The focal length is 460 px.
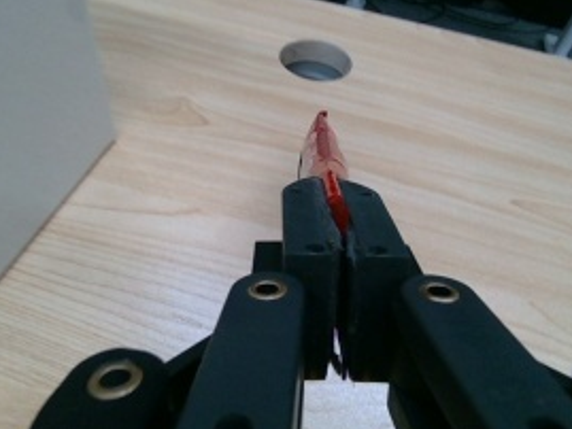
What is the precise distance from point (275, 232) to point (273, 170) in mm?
40

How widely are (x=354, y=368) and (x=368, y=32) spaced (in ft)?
1.02

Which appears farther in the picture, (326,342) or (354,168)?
(354,168)

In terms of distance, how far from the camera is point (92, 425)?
51 millimetres

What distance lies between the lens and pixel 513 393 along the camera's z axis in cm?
5.3

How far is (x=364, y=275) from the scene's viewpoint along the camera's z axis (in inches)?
3.08

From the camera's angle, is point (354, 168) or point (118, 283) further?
point (354, 168)

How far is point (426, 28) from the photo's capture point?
1.170 feet

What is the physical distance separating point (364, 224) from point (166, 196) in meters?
0.15

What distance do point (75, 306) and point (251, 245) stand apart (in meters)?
0.08

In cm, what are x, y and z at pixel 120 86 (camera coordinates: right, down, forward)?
(-9.9, -7.7, 27.4)

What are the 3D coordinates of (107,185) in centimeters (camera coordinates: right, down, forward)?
(-8.7, -1.4, 22.5)

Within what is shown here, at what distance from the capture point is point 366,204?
3.81 inches

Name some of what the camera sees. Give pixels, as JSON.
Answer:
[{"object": "thin red packet", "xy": [324, 151]}]

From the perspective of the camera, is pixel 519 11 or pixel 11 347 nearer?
pixel 11 347

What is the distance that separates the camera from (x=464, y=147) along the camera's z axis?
0.890ft

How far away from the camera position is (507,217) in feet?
0.79

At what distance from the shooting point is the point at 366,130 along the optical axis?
27.2 cm
